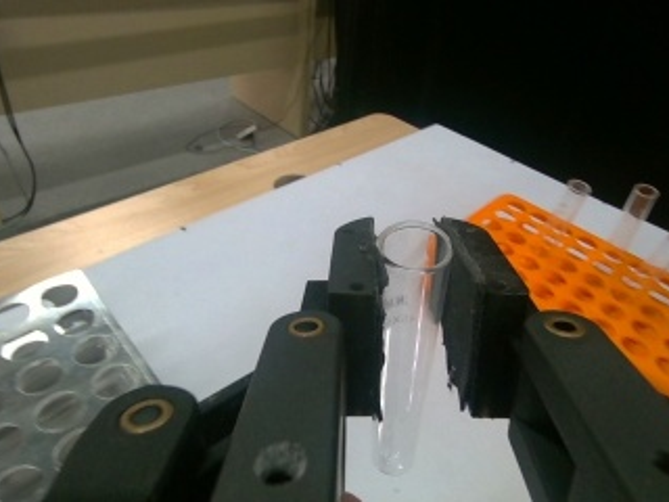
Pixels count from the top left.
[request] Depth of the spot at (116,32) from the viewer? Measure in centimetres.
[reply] ~138.2 centimetres
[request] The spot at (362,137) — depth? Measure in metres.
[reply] ~0.639 metres
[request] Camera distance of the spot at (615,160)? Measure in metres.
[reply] ~1.022 metres
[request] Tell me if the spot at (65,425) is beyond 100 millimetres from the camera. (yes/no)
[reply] yes
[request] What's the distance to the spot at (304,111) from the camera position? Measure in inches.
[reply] ~76.1 inches
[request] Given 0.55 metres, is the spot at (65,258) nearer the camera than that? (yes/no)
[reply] yes
